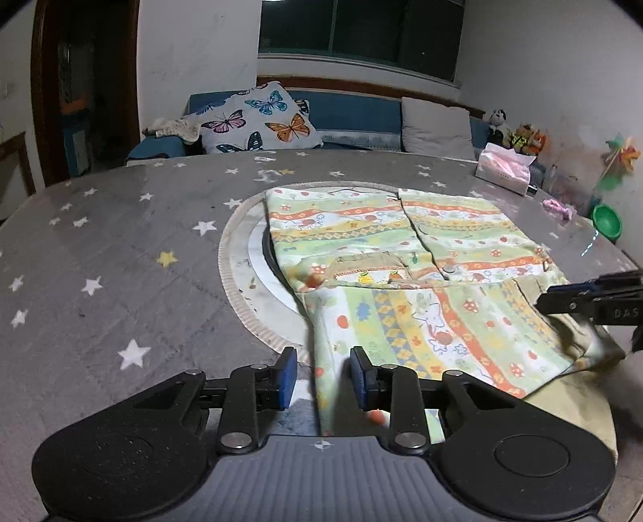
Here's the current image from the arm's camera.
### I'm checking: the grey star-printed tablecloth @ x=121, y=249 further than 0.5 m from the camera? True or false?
false

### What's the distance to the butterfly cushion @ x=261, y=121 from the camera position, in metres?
1.330 m

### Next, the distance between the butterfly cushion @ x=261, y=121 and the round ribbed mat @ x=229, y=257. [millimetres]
1359 mm

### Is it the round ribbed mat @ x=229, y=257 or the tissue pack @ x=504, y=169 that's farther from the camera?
the tissue pack

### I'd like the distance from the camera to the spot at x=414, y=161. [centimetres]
55.9 cm

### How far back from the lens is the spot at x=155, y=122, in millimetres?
1178 mm

